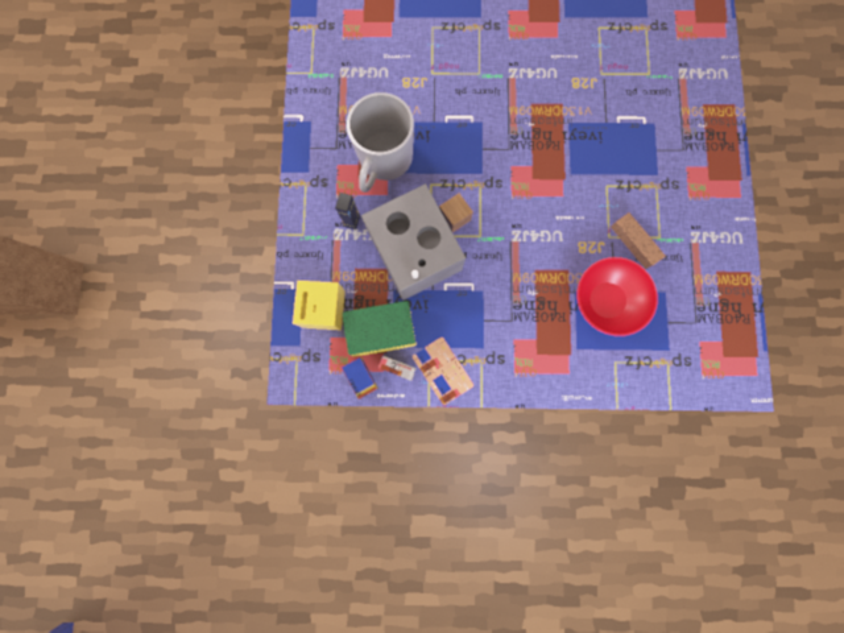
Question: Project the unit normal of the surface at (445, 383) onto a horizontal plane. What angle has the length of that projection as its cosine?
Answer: about 90°

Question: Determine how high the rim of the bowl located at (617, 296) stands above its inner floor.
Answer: about 32 mm

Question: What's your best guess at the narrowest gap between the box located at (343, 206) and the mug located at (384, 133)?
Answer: about 22 mm

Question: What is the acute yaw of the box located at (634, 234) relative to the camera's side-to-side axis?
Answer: about 54°

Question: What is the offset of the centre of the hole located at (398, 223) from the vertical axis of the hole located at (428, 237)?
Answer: about 47 mm

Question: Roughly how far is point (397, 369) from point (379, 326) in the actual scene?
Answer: about 68 mm

